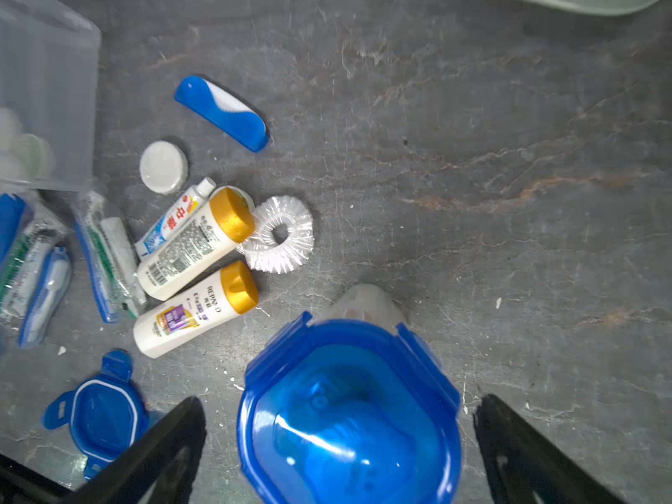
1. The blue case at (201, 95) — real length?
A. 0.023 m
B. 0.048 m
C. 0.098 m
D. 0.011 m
C.
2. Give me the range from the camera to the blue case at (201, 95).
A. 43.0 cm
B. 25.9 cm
B.
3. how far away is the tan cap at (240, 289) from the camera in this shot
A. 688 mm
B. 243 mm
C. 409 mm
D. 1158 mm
B.
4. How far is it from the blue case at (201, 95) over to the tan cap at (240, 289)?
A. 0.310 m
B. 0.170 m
B.
